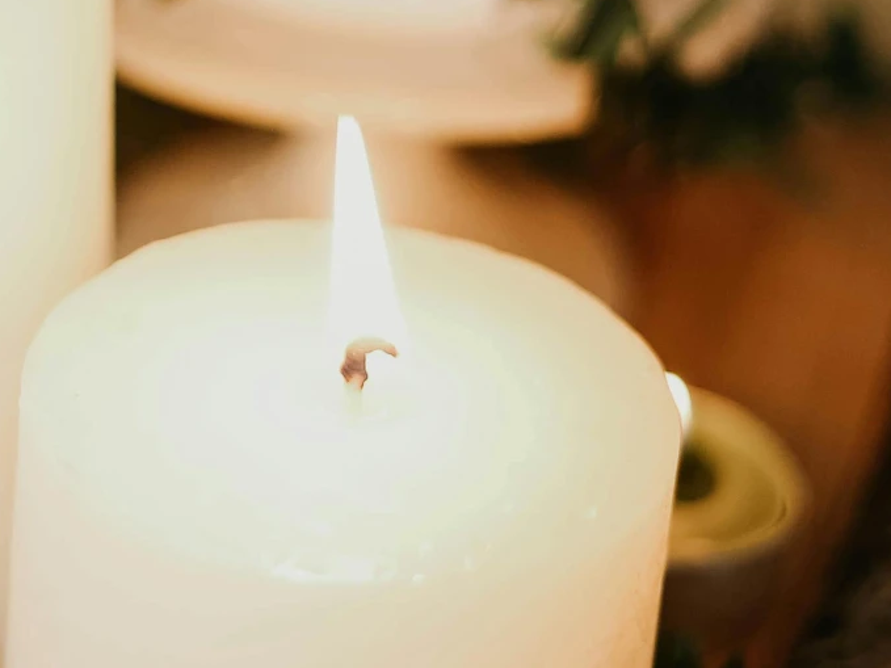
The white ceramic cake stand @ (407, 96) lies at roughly 63 centimetres from the camera.
